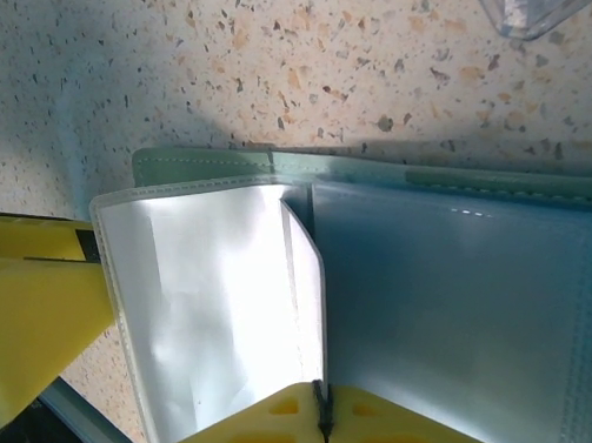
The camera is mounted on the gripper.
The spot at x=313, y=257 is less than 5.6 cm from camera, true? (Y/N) N
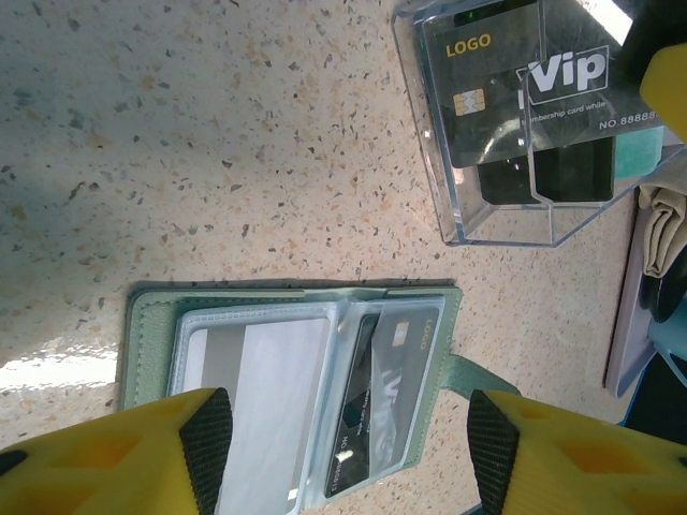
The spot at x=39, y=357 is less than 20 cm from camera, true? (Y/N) Y
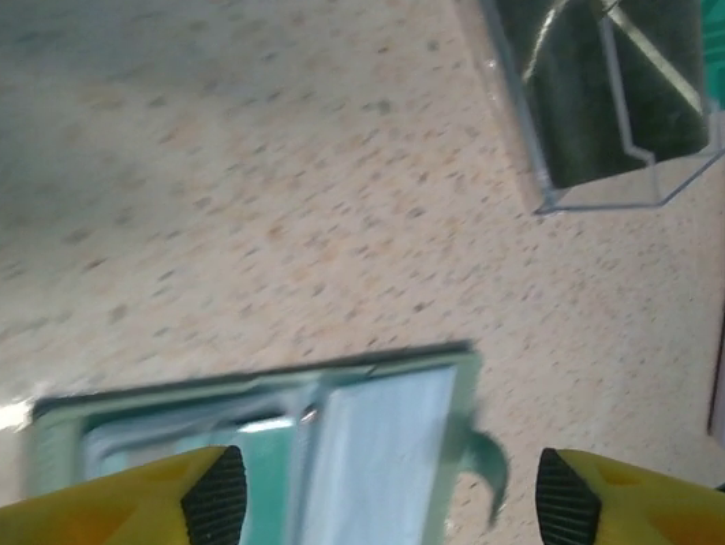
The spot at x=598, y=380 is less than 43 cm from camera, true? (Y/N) Y
